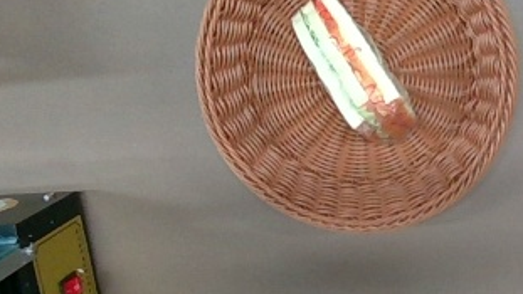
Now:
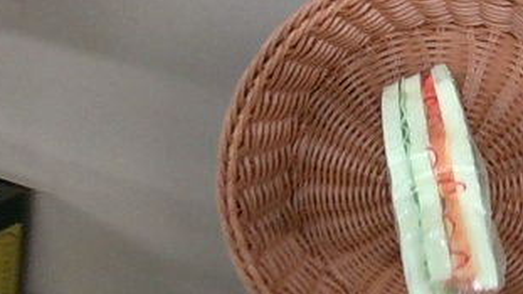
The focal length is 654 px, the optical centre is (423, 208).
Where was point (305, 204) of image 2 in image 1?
[270, 123]
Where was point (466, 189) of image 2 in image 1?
[361, 50]
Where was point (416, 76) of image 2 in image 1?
[309, 2]
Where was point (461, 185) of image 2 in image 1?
[357, 49]
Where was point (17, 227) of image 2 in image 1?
[79, 218]
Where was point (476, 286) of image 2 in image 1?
[386, 101]
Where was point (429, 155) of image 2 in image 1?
[332, 41]
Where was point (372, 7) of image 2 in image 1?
out of view
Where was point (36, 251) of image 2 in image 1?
[96, 237]
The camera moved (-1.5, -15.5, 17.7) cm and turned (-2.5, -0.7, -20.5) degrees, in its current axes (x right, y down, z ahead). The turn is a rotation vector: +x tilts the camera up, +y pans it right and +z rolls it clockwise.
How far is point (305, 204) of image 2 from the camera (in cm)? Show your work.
Same point in image 1: (270, 123)
Lens distortion: small
Corrected for the turn = (270, 123) rotated by (2.5, 0.7, 20.5) degrees = (322, 47)
Shift in y = 47 - 204 = -157 px
Pixels from centre = 47 - 208 = -161 px
Depth = (focal length × move down - pixels from centre × move ahead) / shift = (654 × (-15.5) - (-161) × 17.7) / (-157) = (-10137 - (-2849.7)) / (-157) = -7287.3 / (-157) = 46.4 cm
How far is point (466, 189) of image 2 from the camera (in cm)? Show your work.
Same point in image 1: (361, 50)
Lens distortion: small
Corrected for the turn = (361, 50) rotated by (2.5, 0.7, 20.5) degrees = (433, 10)
Shift in y = 10 - 189 = -179 px
Pixels from centre = 10 - 208 = -198 px
Depth = (focal length × move down - pixels from centre × move ahead) / shift = (654 × (-15.5) - (-198) × 17.7) / (-179) = (-10137 - (-3504.6)) / (-179) = -6632.4 / (-179) = 37.1 cm
